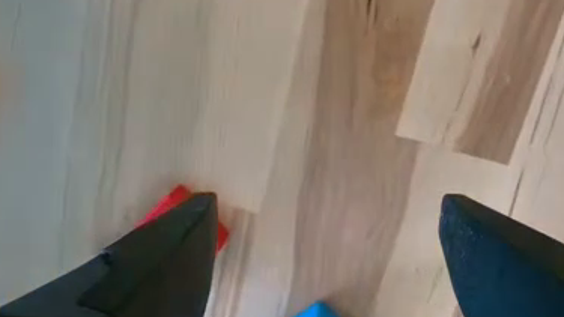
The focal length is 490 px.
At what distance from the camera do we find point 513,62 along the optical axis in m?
0.172

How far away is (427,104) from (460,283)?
9.8cm

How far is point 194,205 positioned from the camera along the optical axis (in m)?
0.098

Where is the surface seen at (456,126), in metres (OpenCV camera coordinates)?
(0.066, -0.012, 0.182)

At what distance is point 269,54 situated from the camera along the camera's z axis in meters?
0.187

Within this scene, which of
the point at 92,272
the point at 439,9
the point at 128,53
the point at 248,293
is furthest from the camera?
the point at 248,293

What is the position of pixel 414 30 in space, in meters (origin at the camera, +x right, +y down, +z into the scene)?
(0.049, -0.047, 0.175)

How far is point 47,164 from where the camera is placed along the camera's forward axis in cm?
21.8

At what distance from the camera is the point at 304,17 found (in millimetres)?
180

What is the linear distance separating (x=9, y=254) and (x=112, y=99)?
0.317 ft

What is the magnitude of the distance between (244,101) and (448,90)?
7.9cm

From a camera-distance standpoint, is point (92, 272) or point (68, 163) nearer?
point (92, 272)

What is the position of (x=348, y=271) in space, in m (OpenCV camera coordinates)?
(0.028, 0.047, 0.207)

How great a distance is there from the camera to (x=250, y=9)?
18.3 cm

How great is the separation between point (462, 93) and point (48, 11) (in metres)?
0.168

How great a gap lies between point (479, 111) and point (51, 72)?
0.173 m

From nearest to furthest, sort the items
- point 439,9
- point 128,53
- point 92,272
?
point 92,272, point 439,9, point 128,53

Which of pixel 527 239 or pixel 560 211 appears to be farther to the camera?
pixel 560 211

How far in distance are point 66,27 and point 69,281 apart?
16.0cm

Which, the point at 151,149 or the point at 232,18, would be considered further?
the point at 151,149

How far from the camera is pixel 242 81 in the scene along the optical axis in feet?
0.629

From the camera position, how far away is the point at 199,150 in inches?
8.00

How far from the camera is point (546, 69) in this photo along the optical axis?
0.561 feet
